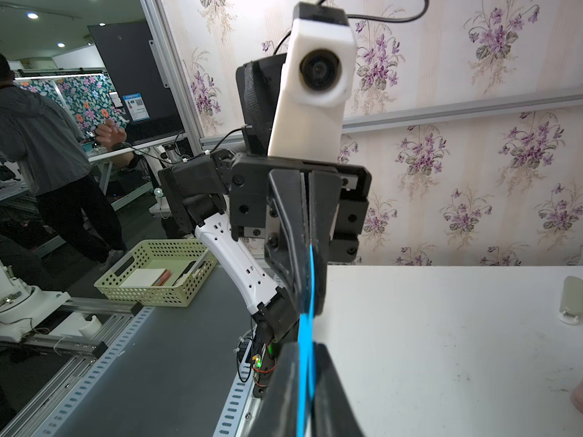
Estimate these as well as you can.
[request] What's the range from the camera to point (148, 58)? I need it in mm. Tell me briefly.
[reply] Looking through the camera, point (148, 58) is about 692 mm away.
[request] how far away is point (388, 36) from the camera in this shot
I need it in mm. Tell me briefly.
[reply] Looking through the camera, point (388, 36) is about 502 mm away.
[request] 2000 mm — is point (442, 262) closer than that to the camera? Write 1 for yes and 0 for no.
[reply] 1
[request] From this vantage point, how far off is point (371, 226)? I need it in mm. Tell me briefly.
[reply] From the lens, point (371, 226) is about 723 mm away.
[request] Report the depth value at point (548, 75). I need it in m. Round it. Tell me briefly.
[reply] From the lens, point (548, 75) is about 0.48 m away.
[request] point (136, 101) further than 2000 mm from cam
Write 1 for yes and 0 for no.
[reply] 0
